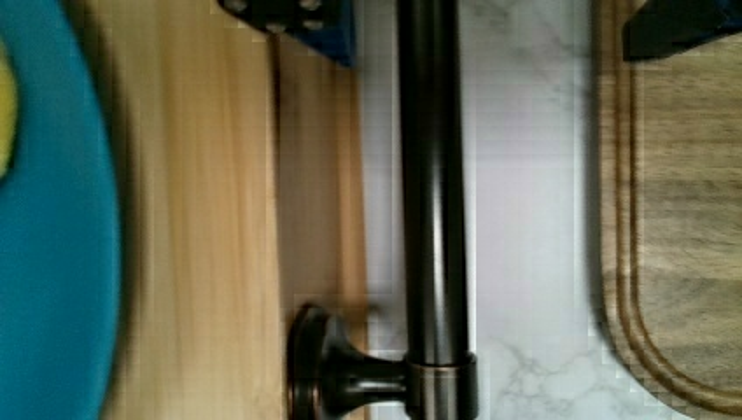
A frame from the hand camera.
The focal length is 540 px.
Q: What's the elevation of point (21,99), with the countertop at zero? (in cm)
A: 13.5 centimeters
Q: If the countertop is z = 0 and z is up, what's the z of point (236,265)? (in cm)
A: 12.7 centimeters
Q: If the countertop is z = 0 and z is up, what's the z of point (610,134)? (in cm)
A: 1.5 centimeters
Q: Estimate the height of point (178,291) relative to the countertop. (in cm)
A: 12.7 centimeters
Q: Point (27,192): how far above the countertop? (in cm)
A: 13.2 centimeters
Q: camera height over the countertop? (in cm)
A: 26.4 centimeters
